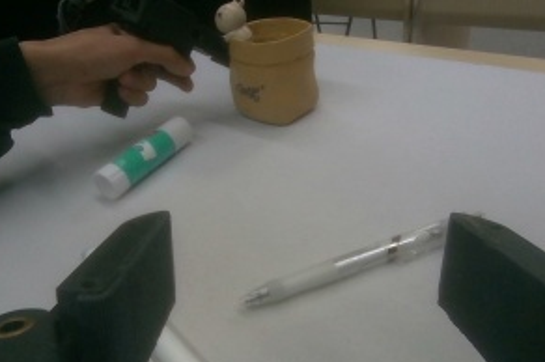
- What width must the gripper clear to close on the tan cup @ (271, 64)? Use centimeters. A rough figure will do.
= 8
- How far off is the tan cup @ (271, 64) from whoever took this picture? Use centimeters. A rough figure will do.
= 35
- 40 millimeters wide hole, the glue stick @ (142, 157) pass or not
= yes
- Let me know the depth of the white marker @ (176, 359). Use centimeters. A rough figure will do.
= 19
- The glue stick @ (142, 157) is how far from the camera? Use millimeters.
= 331
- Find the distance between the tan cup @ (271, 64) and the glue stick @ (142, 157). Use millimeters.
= 136
